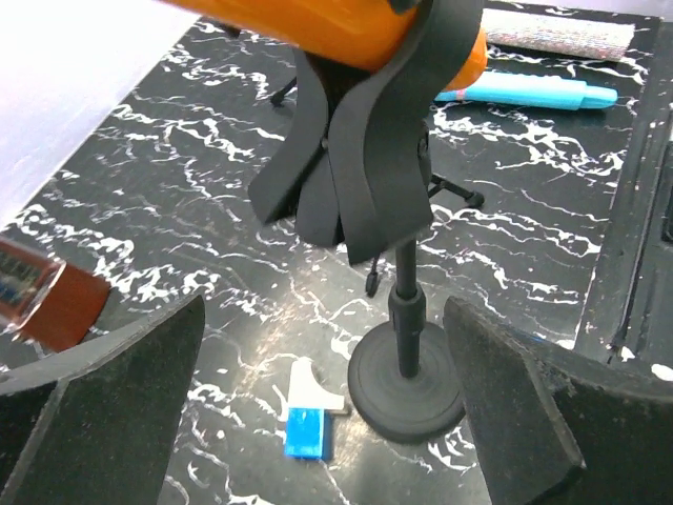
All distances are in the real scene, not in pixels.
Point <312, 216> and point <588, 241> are 384 millimetres apart.
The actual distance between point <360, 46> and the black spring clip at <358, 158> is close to 27 millimetres.
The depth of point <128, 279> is 490 millimetres.
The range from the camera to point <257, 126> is 575 millimetres.
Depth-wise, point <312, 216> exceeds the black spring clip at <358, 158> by 22 millimetres.
